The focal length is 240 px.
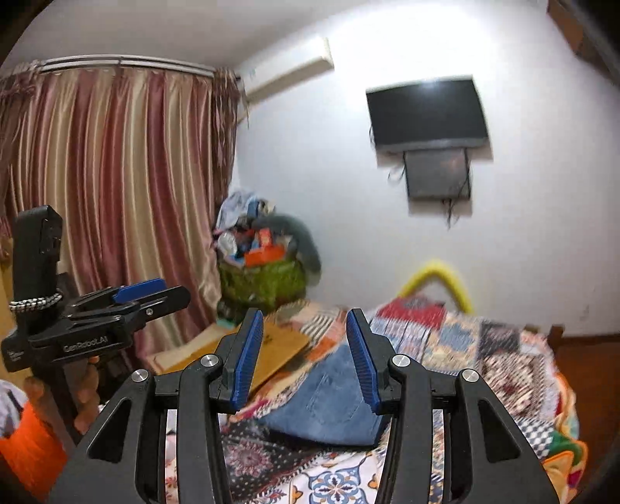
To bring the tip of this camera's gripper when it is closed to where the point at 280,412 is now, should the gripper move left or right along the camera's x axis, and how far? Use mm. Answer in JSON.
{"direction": "left", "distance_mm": 48}

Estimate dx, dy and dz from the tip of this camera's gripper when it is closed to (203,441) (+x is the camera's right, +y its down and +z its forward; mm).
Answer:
(-28, 14, -82)

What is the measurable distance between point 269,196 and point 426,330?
1.69 meters

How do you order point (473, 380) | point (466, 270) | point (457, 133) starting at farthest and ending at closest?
point (466, 270) → point (457, 133) → point (473, 380)

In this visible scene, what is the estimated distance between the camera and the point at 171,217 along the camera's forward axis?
155.0 centimetres

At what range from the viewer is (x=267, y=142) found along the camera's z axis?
1900 millimetres

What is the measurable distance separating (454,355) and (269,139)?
200.7 cm

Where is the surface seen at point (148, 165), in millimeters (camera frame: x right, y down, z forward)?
(-1131, -684, 1387)

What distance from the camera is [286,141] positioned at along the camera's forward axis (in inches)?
70.57

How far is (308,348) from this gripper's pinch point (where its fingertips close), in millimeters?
875

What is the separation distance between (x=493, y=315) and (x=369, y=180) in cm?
124.6

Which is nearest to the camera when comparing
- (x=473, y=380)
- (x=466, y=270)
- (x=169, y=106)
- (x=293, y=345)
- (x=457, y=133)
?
(x=473, y=380)

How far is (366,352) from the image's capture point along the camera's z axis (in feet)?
0.28

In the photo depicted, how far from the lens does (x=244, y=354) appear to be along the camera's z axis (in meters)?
0.09

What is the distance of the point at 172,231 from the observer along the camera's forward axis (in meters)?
1.56

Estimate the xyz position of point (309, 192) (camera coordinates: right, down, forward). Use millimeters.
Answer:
(47, -510, 1781)

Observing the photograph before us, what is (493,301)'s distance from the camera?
1.17m

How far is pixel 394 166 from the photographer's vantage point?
1.37 meters

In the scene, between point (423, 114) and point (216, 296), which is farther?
point (216, 296)

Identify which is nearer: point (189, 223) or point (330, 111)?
point (330, 111)

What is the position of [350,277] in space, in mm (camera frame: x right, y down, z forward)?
(351, 140, 1754)

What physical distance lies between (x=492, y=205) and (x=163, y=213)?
7.183 feet

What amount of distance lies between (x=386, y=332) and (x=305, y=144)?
151.1cm

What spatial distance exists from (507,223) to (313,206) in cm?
138.1

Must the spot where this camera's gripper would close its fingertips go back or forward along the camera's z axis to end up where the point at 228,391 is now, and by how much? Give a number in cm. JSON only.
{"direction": "back", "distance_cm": 6.0}

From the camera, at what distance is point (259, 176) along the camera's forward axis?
2025 millimetres

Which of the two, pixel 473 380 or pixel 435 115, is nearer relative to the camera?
pixel 473 380
